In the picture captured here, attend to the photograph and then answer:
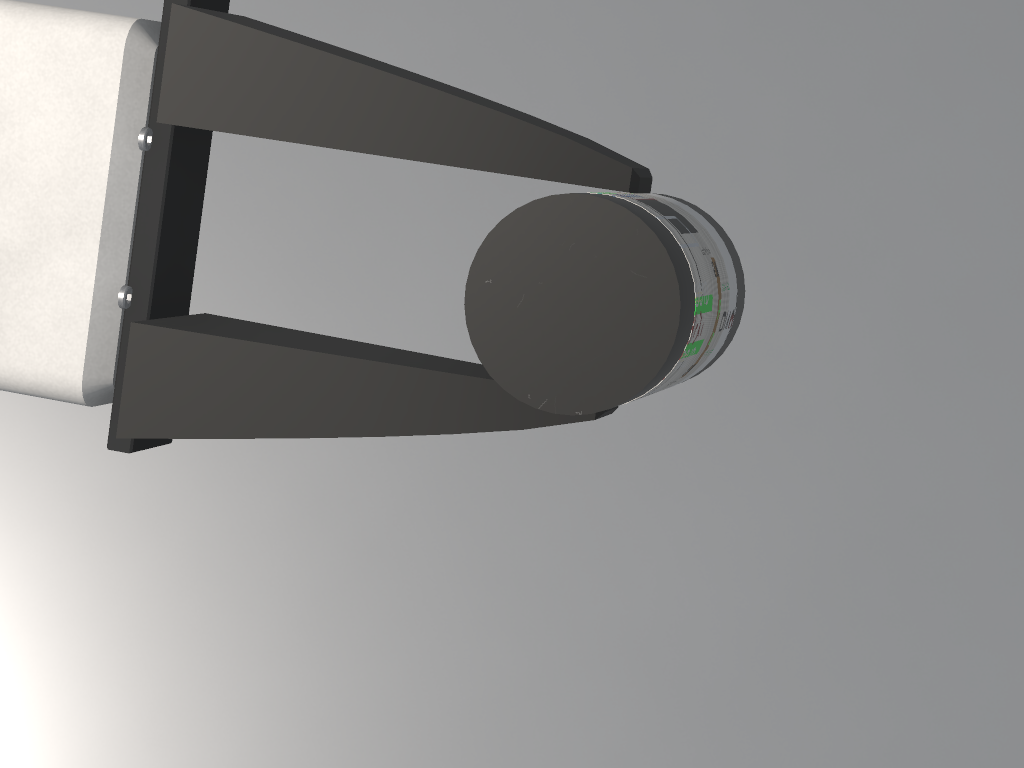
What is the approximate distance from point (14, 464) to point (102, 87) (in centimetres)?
19.2

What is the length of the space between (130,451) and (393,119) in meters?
0.093

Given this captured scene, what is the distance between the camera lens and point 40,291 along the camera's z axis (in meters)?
0.561

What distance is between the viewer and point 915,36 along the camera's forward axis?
2.469 ft

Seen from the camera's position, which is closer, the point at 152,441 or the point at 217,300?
the point at 152,441

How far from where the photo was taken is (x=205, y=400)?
551mm

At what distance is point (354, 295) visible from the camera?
0.732 meters

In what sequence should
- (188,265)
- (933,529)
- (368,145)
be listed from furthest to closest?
(933,529) → (188,265) → (368,145)

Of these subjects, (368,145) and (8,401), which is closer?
(368,145)

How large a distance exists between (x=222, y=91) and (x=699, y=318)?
0.113 meters

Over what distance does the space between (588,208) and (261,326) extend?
0.114 metres

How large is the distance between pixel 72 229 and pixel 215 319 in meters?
0.041

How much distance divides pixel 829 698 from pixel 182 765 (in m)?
0.172

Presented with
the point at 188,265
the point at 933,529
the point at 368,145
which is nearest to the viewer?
the point at 368,145

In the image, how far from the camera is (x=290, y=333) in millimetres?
576

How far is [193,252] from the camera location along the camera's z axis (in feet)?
1.902

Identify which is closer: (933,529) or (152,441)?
(152,441)

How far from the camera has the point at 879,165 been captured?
2.431 ft

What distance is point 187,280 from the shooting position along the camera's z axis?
0.579 m

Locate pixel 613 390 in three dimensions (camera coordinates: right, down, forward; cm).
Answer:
(1.9, 0.1, 49.5)

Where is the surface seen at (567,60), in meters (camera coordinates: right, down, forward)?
(0.016, -0.093, 0.752)

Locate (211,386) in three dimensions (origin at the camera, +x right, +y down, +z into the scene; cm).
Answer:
(-6.3, 0.1, 55.0)

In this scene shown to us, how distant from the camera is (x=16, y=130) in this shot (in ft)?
1.836
